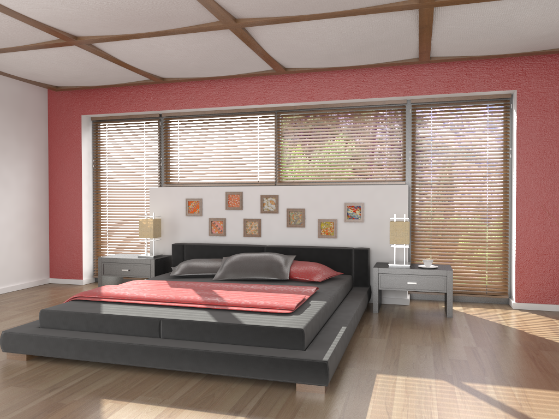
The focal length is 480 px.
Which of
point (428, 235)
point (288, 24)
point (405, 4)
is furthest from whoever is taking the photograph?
point (428, 235)

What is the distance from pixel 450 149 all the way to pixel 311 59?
1.73 m

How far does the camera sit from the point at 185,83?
5576 millimetres

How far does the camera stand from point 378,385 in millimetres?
2728

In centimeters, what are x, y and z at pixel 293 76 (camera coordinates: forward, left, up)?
(522, -15, 143)

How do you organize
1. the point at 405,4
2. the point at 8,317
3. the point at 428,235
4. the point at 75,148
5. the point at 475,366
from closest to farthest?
the point at 475,366 → the point at 405,4 → the point at 8,317 → the point at 428,235 → the point at 75,148

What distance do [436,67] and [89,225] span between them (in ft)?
14.7

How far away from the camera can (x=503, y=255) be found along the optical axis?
191 inches

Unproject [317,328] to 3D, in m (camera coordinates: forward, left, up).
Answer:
(3.14, -0.25, -0.77)

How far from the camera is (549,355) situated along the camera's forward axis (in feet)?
10.7

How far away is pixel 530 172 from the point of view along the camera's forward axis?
4600 mm

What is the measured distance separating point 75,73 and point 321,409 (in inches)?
160

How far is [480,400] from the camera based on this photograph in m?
2.53

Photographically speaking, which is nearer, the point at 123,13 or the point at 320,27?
the point at 123,13

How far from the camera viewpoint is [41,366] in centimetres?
306

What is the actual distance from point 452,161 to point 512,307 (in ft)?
5.07

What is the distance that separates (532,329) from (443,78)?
247 cm

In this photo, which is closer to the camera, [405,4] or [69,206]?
[405,4]

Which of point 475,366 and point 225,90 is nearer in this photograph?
point 475,366

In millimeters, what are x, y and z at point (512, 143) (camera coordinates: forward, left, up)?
(4802, -2315, 653)

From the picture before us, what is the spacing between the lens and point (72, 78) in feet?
16.6

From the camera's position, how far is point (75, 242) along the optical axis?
604 centimetres

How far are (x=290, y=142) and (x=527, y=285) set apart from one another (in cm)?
284
